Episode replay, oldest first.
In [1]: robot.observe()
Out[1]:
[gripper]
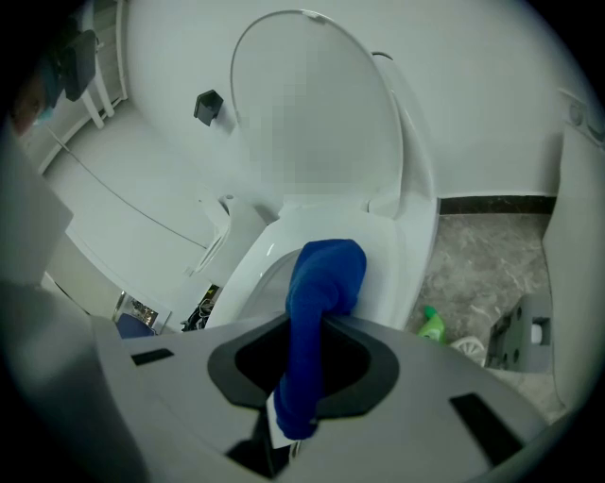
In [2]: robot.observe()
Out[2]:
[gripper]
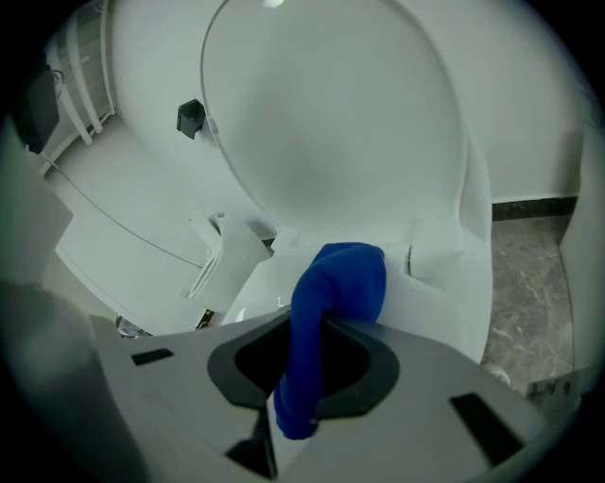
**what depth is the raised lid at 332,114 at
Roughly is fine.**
about 11 centimeters

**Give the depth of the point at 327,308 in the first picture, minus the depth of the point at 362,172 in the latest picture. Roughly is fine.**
-5 centimeters

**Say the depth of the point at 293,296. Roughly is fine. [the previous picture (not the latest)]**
about 10 centimeters

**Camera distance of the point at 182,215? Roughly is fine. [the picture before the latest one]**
about 127 centimeters

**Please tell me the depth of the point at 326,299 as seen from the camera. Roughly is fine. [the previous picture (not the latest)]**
about 9 centimeters

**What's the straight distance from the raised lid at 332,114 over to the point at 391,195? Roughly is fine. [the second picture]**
about 11 centimeters

